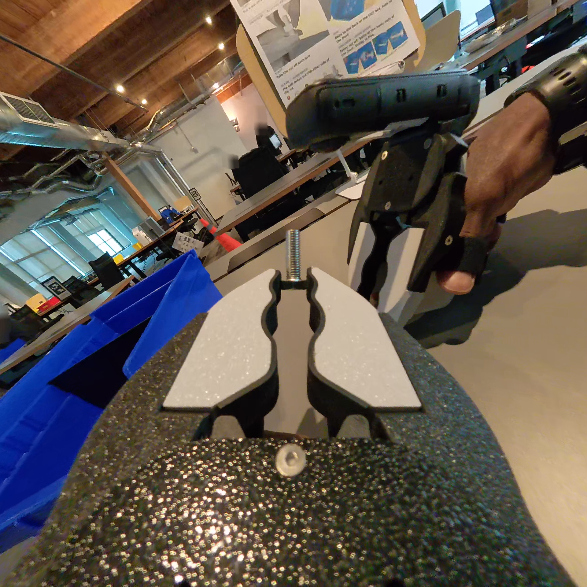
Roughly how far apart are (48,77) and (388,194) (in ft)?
17.420

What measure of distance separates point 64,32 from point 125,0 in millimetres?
861

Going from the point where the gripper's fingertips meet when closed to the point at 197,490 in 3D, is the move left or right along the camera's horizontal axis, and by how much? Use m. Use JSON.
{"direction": "left", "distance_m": 0.018}

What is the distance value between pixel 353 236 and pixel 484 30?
5853mm

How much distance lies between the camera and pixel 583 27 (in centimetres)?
168.9

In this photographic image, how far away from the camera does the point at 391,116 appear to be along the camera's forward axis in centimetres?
13.8

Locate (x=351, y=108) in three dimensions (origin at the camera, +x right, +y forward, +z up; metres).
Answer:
(0.030, 0.129, 0.097)

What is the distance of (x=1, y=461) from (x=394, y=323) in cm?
37.6

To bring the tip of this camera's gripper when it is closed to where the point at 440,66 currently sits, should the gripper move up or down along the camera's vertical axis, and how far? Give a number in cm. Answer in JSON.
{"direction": "up", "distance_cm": 150.9}

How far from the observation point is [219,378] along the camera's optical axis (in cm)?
7.1

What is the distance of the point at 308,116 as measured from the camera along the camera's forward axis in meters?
0.128

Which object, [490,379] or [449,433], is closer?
[449,433]

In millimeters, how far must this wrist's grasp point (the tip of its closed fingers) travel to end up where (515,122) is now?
175

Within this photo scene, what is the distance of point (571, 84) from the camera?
0.142 meters

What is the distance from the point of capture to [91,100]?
4.271 meters

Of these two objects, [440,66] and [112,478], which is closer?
[112,478]

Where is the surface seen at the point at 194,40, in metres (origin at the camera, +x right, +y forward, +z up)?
(-1.979, 4.943, 5.078)

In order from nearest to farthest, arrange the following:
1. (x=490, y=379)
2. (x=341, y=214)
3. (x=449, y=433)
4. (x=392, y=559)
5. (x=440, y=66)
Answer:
(x=392, y=559), (x=449, y=433), (x=490, y=379), (x=341, y=214), (x=440, y=66)

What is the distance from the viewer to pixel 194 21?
4088mm

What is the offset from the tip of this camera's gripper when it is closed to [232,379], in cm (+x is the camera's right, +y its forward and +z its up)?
(-1.7, -7.4, -3.4)

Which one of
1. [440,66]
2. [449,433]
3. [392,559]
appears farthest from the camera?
[440,66]

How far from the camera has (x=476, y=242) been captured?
0.159m

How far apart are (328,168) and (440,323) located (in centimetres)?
179.2

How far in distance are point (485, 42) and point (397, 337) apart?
9.069ft

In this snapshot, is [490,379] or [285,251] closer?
[490,379]

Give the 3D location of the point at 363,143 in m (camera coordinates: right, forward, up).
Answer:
(0.458, 1.620, 0.989)

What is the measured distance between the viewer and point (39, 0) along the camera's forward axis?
9.149 ft
